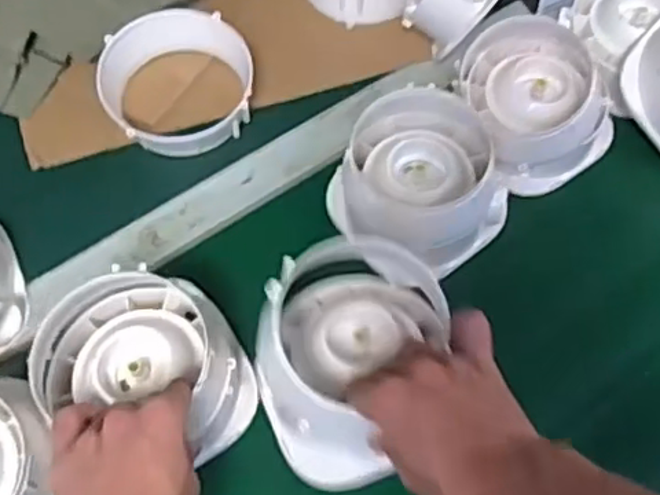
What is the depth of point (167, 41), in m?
0.661
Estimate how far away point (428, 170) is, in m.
0.612
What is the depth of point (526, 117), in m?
0.669
